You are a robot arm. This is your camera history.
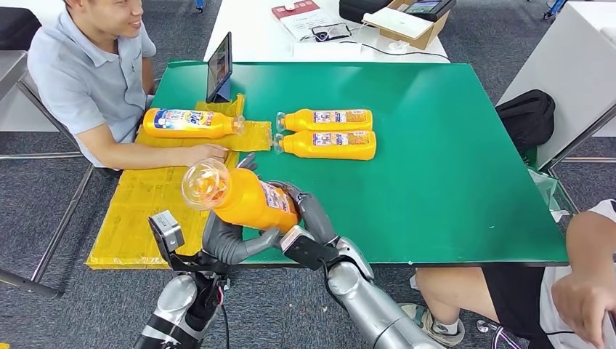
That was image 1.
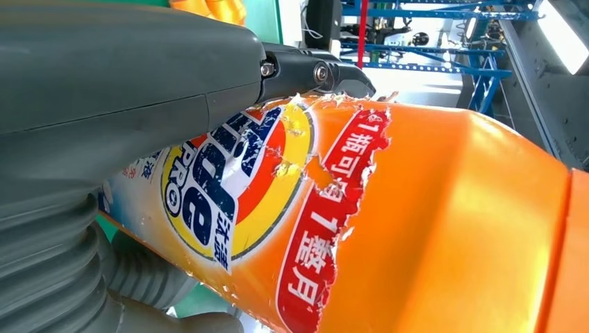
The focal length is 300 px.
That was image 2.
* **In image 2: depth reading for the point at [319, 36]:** 1036 millimetres
